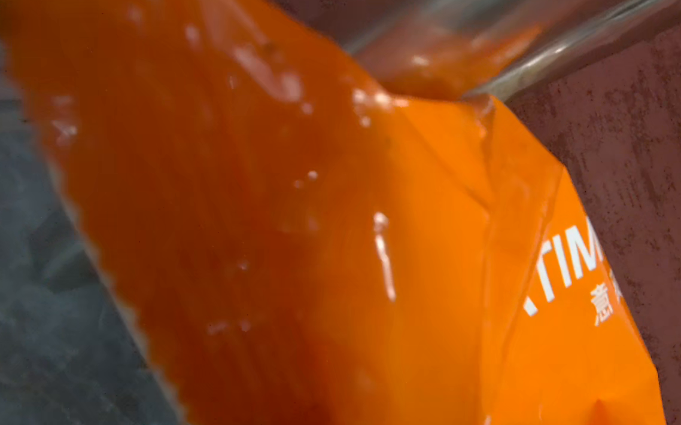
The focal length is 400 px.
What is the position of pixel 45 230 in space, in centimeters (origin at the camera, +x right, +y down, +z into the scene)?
(-8.7, 0.6, 14.4)

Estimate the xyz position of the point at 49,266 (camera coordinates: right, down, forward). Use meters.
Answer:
(-0.085, 0.016, 0.142)

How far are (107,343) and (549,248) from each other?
0.15m

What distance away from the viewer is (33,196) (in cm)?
14.4

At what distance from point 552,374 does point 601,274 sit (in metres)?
0.04

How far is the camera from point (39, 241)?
142 mm

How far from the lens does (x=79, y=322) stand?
0.466 feet

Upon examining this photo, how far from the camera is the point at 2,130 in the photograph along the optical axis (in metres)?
0.14

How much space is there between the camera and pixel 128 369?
148 mm

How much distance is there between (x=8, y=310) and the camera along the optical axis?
0.433 ft

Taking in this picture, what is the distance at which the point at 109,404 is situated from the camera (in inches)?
5.56

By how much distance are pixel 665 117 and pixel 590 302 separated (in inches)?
9.98

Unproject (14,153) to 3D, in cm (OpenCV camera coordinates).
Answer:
(-9.6, -1.6, 14.4)

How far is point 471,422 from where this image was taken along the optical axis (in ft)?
0.25

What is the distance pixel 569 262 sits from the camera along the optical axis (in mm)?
129
